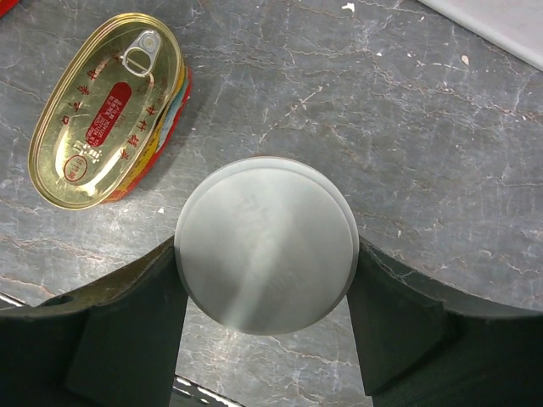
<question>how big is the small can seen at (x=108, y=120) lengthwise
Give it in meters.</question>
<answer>0.146 m</answer>
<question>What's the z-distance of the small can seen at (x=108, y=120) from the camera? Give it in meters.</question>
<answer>0.233 m</answer>
